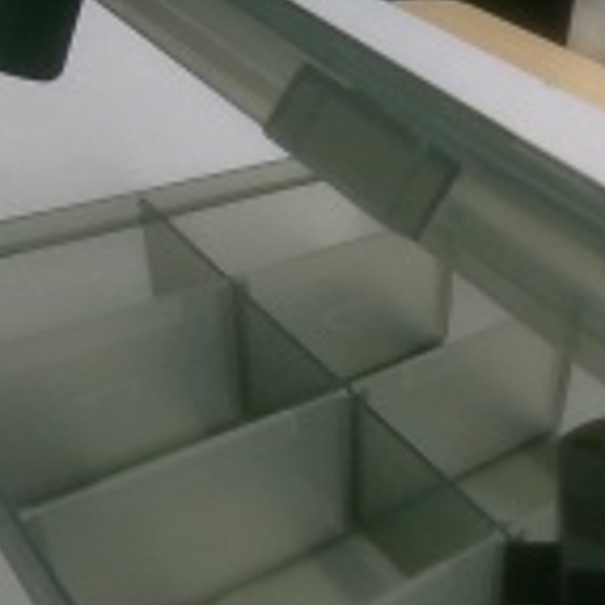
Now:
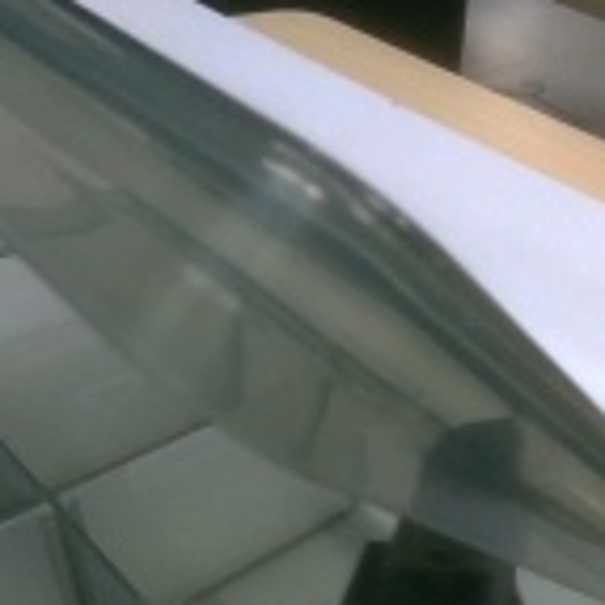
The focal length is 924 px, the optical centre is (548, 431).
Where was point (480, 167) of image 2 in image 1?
out of view
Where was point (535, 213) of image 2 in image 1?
out of view
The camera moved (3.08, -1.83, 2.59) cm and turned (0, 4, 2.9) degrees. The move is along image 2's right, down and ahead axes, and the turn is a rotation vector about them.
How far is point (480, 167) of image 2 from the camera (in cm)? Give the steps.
Same point in image 1: out of view, so can't triangulate
Depth: about 37.8 cm
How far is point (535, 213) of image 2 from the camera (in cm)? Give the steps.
Same point in image 1: out of view, so can't triangulate
Depth: about 35.1 cm
